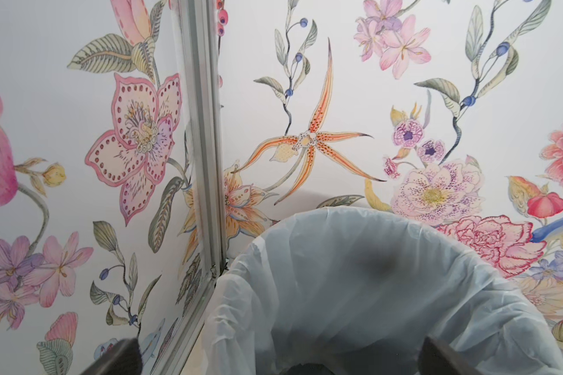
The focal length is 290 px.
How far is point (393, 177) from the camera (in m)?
0.431
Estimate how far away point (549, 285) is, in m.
0.457
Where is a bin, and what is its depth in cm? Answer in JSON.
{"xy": [364, 280], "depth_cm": 31.8}
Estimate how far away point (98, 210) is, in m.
0.297
